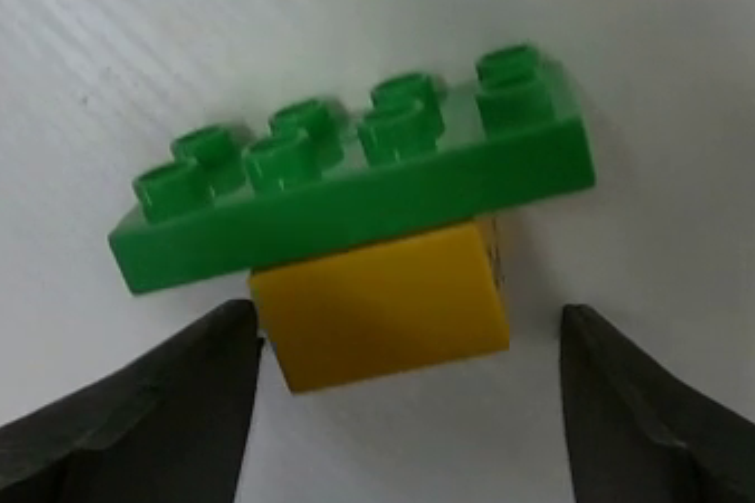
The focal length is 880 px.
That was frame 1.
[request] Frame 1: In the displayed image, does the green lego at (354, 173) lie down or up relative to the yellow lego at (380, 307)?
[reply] up
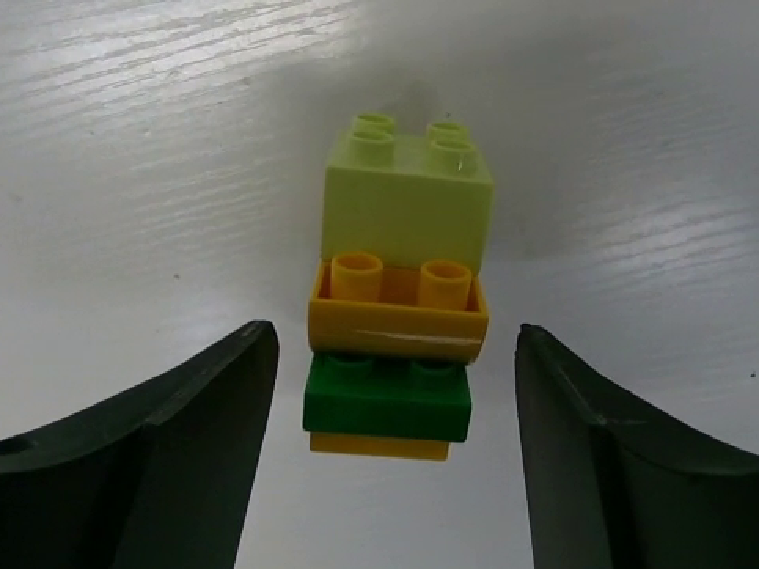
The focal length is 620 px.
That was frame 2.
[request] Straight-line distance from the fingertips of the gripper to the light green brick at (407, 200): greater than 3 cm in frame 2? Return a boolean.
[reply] true
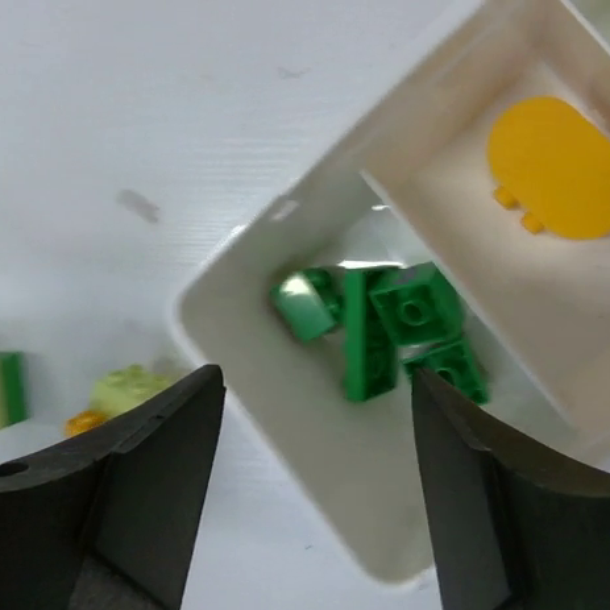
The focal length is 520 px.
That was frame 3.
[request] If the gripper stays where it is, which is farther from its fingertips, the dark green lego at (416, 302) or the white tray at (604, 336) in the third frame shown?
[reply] the white tray
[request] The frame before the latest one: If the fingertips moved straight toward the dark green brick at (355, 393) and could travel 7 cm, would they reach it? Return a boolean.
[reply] true
